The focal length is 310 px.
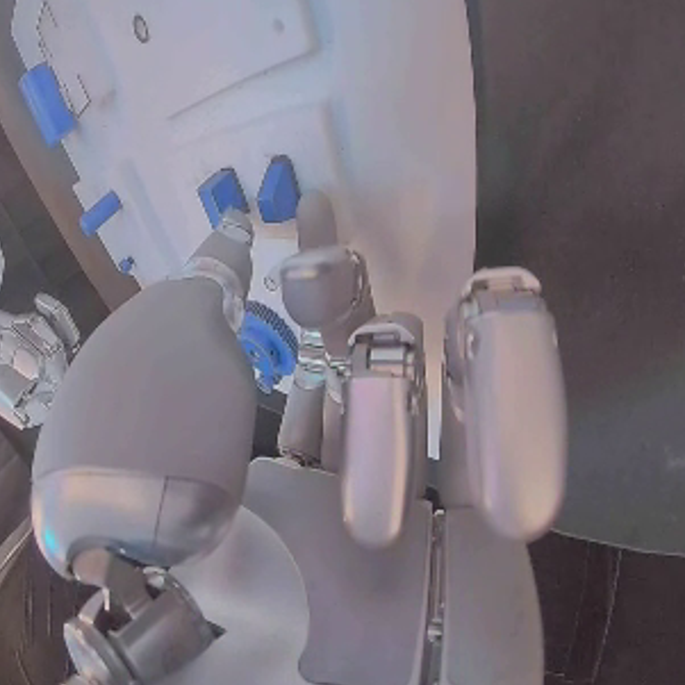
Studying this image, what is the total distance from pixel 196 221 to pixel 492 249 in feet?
0.572

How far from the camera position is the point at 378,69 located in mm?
90

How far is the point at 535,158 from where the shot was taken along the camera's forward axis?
3.59 inches

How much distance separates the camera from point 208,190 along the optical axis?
130 mm

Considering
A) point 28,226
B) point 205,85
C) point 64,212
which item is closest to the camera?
point 205,85

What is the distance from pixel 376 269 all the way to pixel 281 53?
0.087 metres

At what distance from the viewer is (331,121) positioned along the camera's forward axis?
0.353ft

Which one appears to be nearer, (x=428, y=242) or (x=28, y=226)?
(x=428, y=242)

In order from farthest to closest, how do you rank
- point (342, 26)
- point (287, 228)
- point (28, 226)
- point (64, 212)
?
point (28, 226), point (64, 212), point (287, 228), point (342, 26)

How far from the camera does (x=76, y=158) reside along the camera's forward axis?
0.213 metres

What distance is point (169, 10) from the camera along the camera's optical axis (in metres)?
0.089

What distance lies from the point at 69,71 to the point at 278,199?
0.182 meters

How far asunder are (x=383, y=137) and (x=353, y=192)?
0.025 m

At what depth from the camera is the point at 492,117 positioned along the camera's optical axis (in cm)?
8.8

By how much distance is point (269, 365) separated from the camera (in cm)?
23.0

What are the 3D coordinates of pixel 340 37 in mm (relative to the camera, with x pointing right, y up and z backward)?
(3, 83, -86)

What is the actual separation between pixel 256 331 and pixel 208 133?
11.5 cm

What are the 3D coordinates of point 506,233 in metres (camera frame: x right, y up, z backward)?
(0.066, 0.032, -0.114)

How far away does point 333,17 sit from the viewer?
0.269ft

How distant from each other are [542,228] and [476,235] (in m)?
0.026

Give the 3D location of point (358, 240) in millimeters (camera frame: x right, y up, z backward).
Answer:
(8, 37, -140)

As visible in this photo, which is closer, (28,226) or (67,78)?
(67,78)

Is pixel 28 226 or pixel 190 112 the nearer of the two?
pixel 190 112
